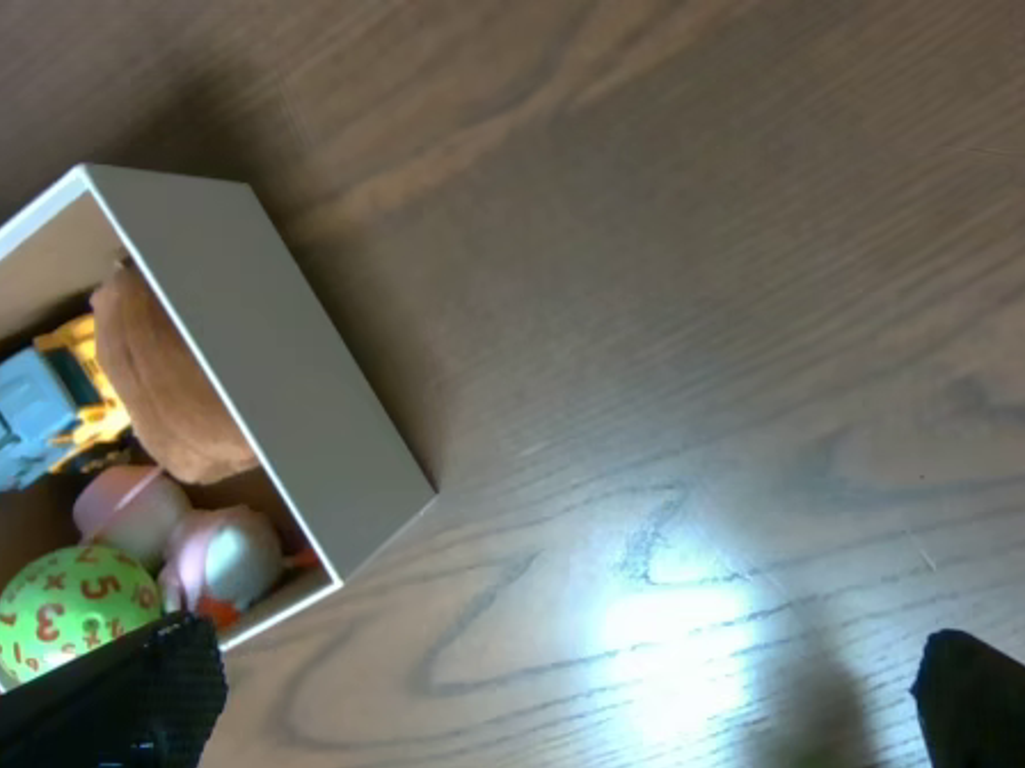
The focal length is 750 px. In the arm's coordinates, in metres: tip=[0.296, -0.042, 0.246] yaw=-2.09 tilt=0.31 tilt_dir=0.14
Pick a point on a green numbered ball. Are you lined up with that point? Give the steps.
Green numbered ball: at (78, 597)
Spot straight below the gripper: (673, 381)
Error right in the picture ≈ -0.253 m
Error up in the picture ≈ -0.091 m
Picture right, in the arm's axes = (cos(yaw), sin(yaw)) = (cos(-2.09), sin(-2.09)) = (-0.496, -0.868)
Picture up, in the arm's axes = (-sin(yaw), cos(yaw)) = (0.868, -0.496)
Move = error right × picture right + error up × picture up = -0.253 × (-0.496, -0.868) + (-0.091) × (0.868, -0.496) = (0.046, 0.265) m
Goal = tip + move = (0.296, -0.042) + (0.046, 0.265) = (0.342, 0.223) m
Distance to move = √(0.046² + 0.265²) = 0.269 m
Lined up (within 0.02 m)? 0.269 ≥ 0.02, so no
